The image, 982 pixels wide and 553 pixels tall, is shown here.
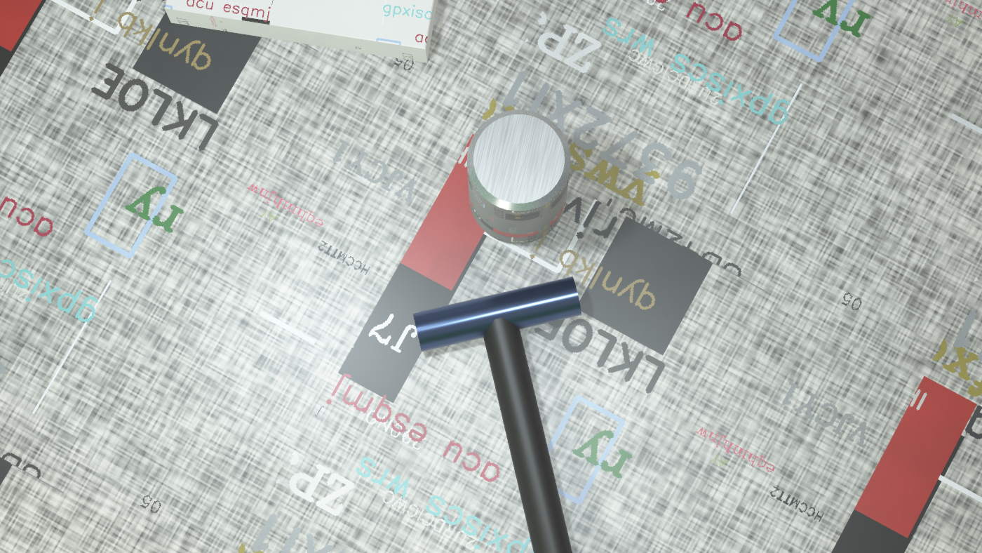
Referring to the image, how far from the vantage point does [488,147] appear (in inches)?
64.32

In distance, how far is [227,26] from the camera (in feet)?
5.768

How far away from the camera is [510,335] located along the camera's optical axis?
5.616 ft

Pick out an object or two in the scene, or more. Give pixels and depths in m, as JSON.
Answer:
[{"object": "can", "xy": [518, 176], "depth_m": 1.630}]

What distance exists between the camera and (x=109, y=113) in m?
1.764

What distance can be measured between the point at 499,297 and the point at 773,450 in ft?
0.691

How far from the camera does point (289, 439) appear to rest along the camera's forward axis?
172.5cm

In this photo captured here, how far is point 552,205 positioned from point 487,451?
0.181 metres

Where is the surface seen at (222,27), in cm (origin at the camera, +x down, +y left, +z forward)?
(-17.0, 18.4, 176.4)

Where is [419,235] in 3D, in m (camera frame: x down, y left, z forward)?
(-0.028, 0.049, 1.748)

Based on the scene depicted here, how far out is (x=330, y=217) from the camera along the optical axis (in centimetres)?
175.1

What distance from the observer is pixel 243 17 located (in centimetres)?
173.6

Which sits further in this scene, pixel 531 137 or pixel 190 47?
pixel 190 47

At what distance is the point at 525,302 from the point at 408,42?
0.192 meters

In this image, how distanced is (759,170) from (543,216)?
17.6 centimetres

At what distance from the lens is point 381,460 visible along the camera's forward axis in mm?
1722

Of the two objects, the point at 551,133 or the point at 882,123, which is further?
the point at 882,123
